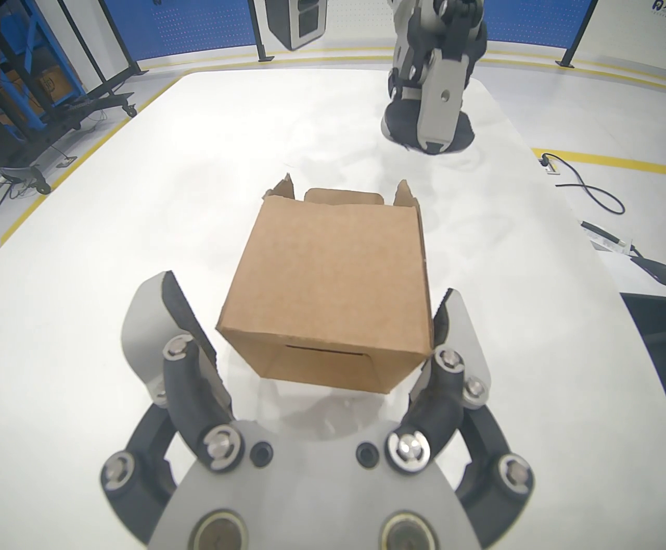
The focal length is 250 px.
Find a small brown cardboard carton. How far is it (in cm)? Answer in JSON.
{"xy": [329, 300], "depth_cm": 9.5}
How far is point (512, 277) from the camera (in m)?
0.195
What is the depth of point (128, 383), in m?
0.159
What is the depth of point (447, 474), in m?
0.127
